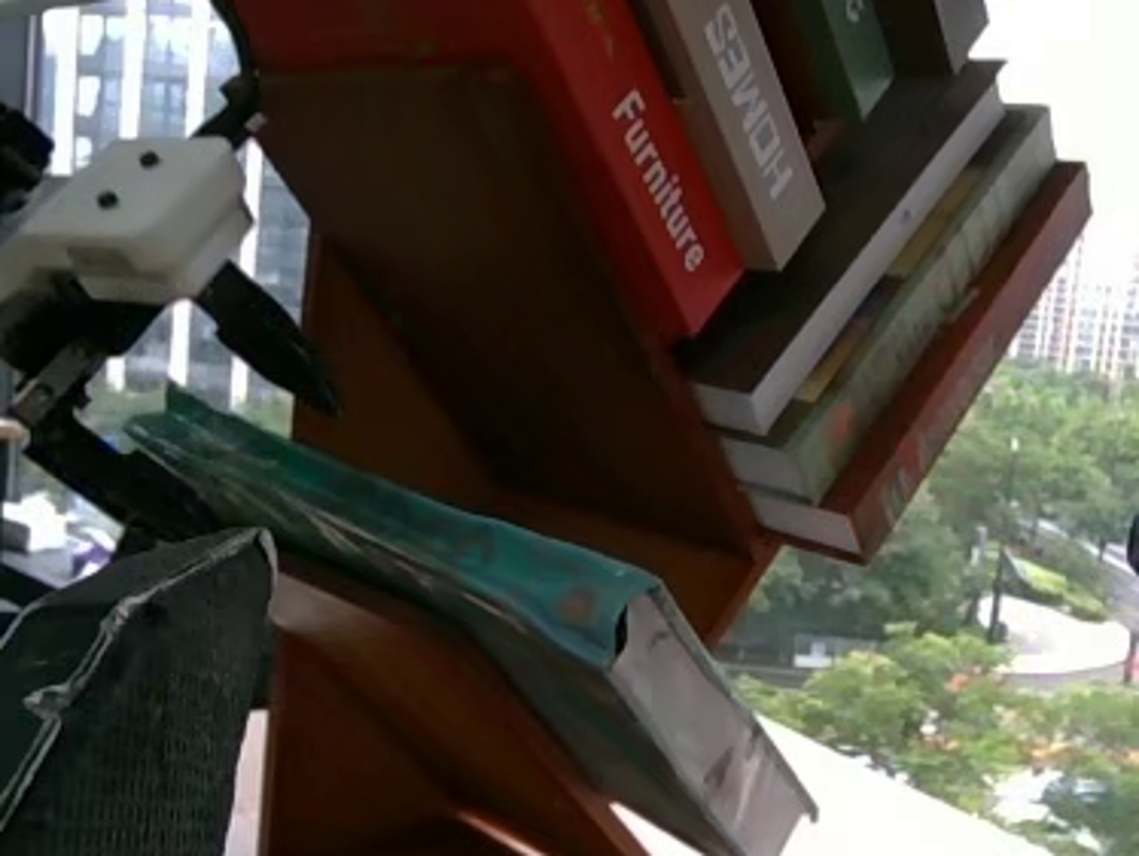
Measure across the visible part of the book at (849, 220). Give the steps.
Real span ≈ 16.3 cm
Endpoints: (705, 414), (962, 70)
Apparent span = √((962 − 705)² + (414 − 70)²) = 429 px
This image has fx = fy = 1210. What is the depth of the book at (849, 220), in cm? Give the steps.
Depth = focal length × real span / apparent span = 1210 × 16.3 / 429 = 46.0 cm
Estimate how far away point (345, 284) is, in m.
0.496
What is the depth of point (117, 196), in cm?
33.7
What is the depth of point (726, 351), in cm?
41.8
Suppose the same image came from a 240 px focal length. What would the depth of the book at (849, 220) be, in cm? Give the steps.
Depth = focal length × real span / apparent span = 240 × 16.3 / 429 = 9.1 cm
